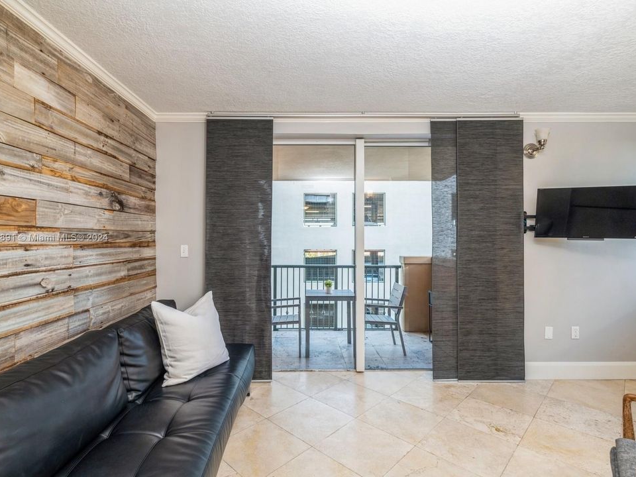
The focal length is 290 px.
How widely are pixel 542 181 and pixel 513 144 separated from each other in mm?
462

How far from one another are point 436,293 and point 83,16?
3.13 m

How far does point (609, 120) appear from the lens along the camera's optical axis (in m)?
2.77

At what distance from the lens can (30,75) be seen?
5.06 ft

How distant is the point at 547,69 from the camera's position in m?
2.02

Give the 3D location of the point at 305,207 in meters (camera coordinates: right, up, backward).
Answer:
(-0.12, 0.32, -3.08)

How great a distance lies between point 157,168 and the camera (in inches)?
112

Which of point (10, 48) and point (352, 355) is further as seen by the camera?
point (352, 355)

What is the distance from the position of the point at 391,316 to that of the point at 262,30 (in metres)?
2.71

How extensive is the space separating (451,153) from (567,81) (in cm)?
93

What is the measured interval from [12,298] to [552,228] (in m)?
3.85

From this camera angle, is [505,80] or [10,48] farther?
[505,80]

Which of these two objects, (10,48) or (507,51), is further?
(507,51)

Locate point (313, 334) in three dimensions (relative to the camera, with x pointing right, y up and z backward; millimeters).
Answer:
(-51, -1036, -3188)

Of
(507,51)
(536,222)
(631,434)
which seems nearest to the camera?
(631,434)

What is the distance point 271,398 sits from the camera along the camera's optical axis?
249cm

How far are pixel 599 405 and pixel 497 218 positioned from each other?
1.70 m

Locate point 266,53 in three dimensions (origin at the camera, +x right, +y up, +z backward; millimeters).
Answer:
(-325, 1173, -1882)

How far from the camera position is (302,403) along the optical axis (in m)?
2.40

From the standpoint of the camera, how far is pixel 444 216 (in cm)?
279

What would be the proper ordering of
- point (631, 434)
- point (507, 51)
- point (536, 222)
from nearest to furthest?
point (631, 434), point (507, 51), point (536, 222)

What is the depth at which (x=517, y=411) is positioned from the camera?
229 centimetres

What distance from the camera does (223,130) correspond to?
278 cm
